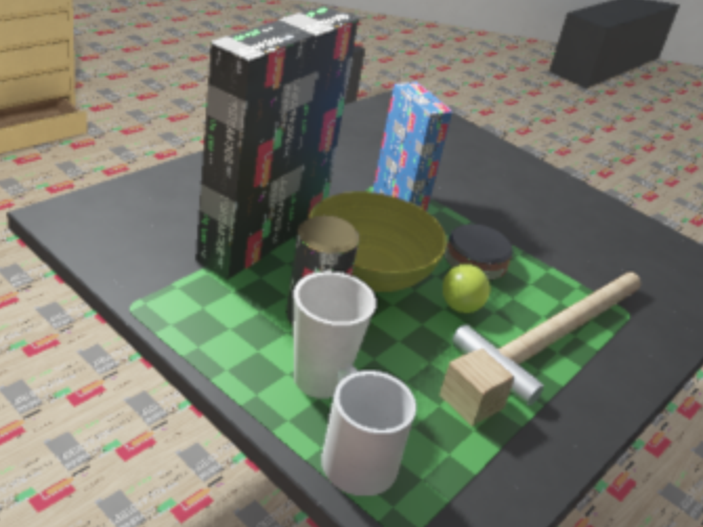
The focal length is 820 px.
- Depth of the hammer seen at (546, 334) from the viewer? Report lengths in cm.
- About 95.3 cm
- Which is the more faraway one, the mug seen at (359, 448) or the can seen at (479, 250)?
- The can
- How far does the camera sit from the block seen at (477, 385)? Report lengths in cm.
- About 83.0 cm
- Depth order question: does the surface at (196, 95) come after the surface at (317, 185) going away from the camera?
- Yes
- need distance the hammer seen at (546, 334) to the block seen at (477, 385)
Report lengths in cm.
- About 16.3 cm
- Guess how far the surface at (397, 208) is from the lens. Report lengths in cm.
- About 107.1 cm
